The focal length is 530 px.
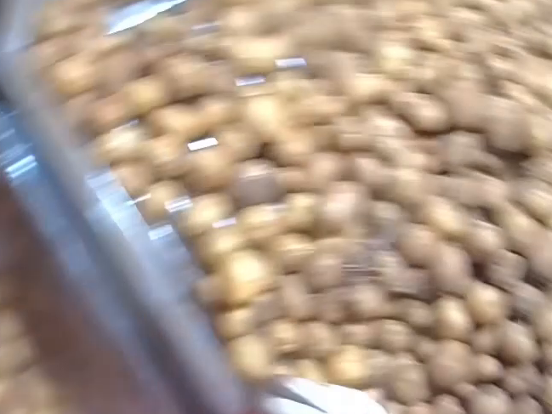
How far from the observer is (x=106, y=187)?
1.569 ft

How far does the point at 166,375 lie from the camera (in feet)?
1.626

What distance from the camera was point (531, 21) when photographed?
59.7 centimetres

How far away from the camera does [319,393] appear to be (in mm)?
425

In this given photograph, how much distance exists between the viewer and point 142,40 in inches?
21.47

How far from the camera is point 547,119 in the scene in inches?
20.46

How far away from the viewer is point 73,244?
1.555ft
